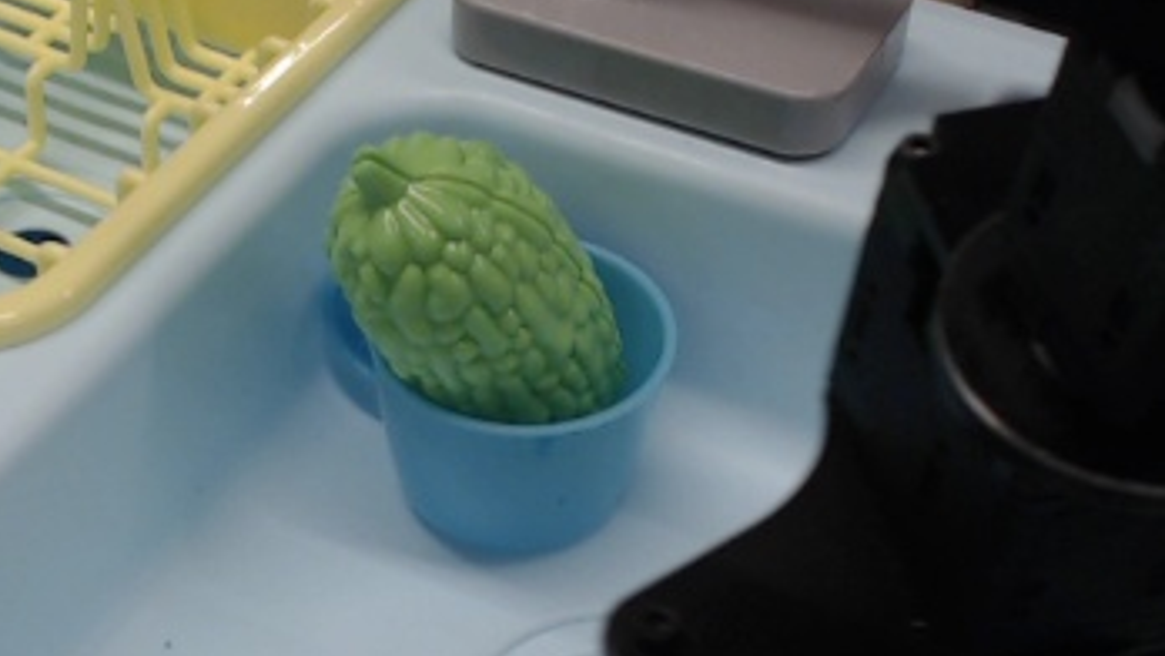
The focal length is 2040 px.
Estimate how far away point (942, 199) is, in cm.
22.0
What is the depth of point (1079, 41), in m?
0.186
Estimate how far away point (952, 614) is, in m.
0.231
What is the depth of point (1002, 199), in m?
0.220
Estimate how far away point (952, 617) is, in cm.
23.1
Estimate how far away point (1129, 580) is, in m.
0.226
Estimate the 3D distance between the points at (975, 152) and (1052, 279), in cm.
2.9
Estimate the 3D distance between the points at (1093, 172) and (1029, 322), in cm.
2.2
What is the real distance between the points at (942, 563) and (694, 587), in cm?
2.9
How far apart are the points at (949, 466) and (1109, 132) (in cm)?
5.1
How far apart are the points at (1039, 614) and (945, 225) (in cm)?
4.5
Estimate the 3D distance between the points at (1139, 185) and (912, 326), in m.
0.049
